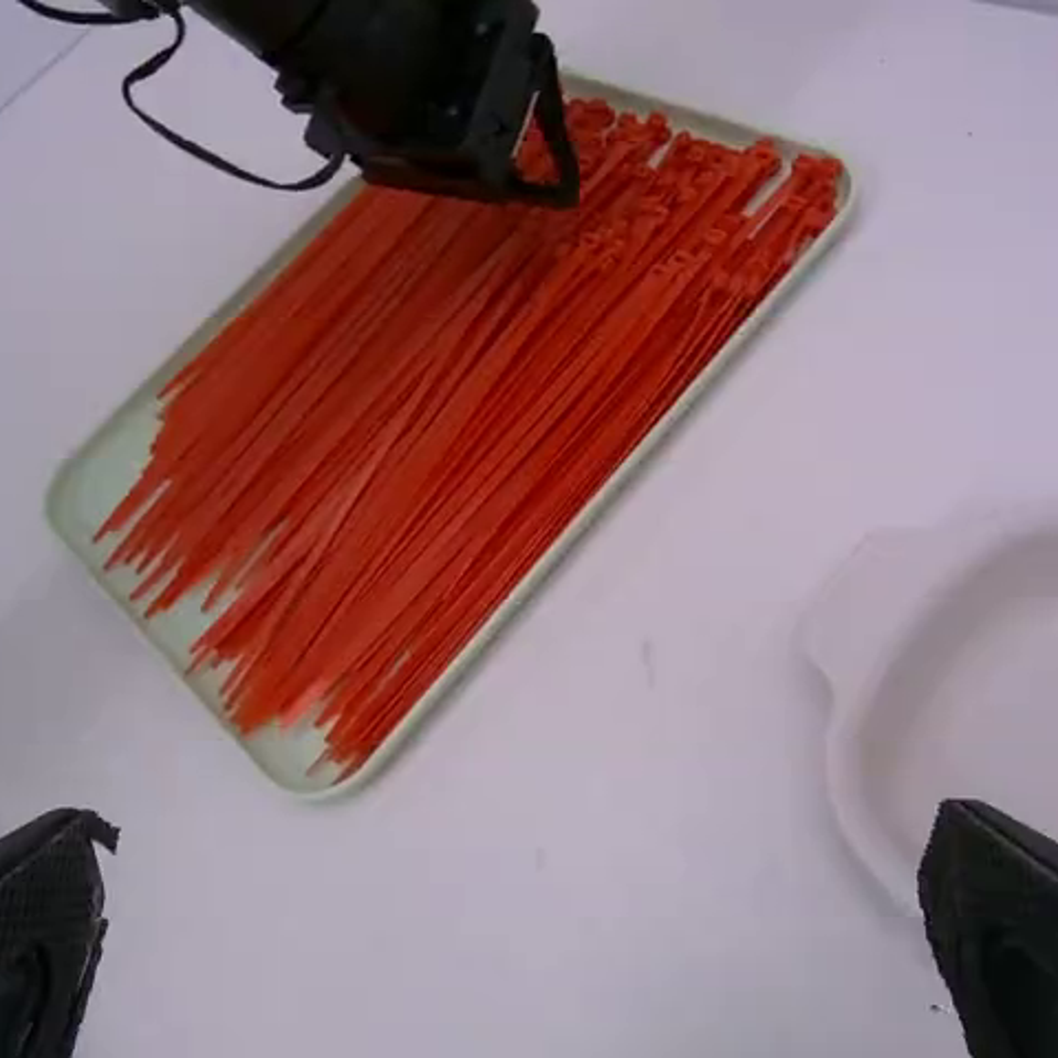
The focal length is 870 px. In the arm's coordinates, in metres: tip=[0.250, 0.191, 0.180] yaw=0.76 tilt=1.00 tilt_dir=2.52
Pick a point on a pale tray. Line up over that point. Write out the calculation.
Pale tray: at (87, 470)
Going straight down, the gripper lands at: (718, 970)
Gap right in the image ~ -0.300 m
Gap up in the image ~ 0.244 m
Image right, in the arm's axes = (cos(yaw), sin(yaw)) = (cos(0.76), sin(0.76)) = (0.725, 0.689)
Image up, in the arm's axes = (-sin(yaw), cos(yaw)) = (-0.689, 0.725)
Move = gap right * image right + gap up * image up = -0.300 * (0.725, 0.689) + 0.244 * (-0.689, 0.725) = (-0.386, -0.030) m
Goal = tip + move = (0.250, 0.191) + (-0.386, -0.030) = (-0.136, 0.161) m
Length of the move = sqrt((-0.386)**2 + (-0.030)**2) = 0.387 m
Lined up before moving (within 0.02 m)? 0.387 >= 0.02, so no
